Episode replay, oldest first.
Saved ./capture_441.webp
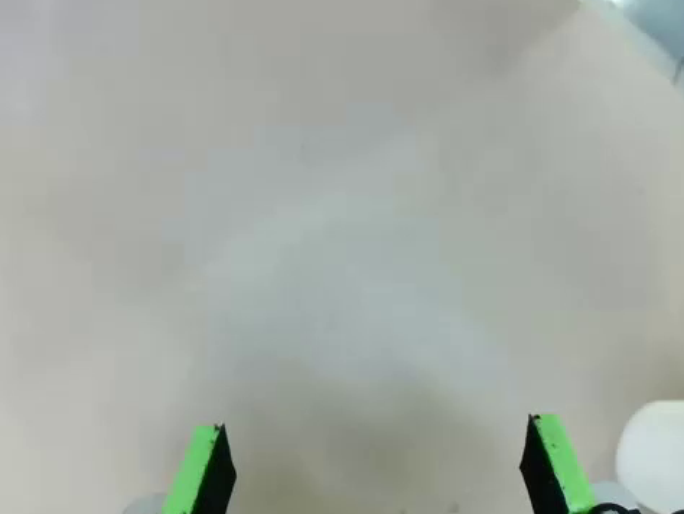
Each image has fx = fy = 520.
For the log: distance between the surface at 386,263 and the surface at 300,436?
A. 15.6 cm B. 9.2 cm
B.
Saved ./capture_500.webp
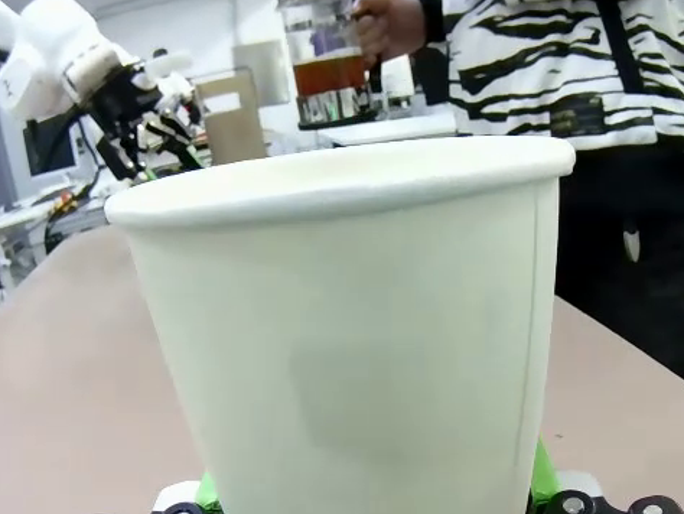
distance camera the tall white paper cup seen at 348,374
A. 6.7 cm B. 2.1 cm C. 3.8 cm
A.
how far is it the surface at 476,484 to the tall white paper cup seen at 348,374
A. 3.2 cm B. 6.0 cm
A.
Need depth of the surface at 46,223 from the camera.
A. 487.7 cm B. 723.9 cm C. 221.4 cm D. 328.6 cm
C.
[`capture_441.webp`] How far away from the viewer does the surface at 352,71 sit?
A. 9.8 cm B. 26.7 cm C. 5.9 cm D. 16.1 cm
B.
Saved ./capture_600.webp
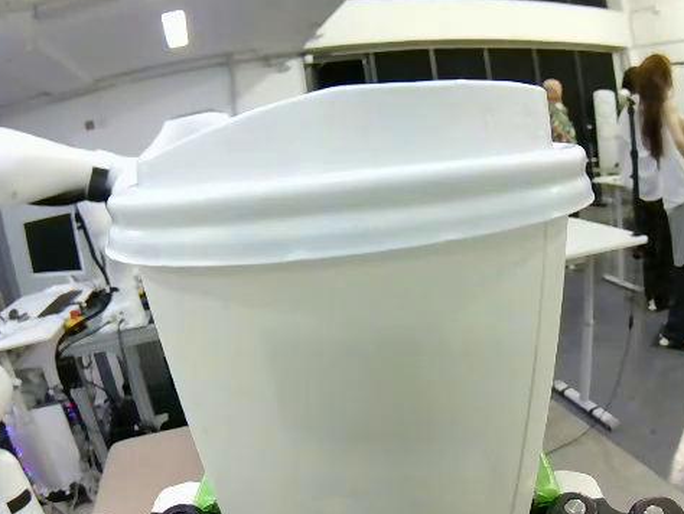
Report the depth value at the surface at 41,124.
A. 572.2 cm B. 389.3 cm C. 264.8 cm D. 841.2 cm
A.
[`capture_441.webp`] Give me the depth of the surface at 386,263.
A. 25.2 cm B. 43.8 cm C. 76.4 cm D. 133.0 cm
A.
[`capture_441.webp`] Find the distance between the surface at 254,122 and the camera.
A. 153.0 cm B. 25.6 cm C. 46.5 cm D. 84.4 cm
B.
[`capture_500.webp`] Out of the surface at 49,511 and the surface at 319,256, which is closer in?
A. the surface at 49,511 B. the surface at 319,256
B.
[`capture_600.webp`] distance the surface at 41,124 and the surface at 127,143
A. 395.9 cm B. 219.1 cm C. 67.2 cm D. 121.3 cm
D.
